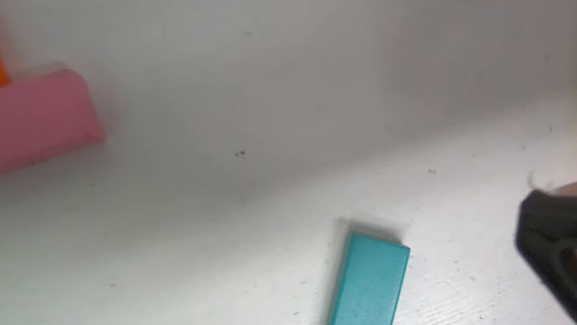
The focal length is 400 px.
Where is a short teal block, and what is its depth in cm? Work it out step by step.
Pixel: (368, 282)
Edges: (336, 297), (395, 311)
Size in pixels = √((395 − 336)² + (311 − 297)²) = 61 px
Real size ≈ 2.8 cm
Depth = focal length × real size / size in pixels = 400 × 2.8 / 61 = 18.4 cm
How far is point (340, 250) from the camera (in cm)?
18.8
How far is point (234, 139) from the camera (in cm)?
17.8
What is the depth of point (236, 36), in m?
0.17
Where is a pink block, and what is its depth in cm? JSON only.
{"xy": [27, 120], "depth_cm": 15.5}
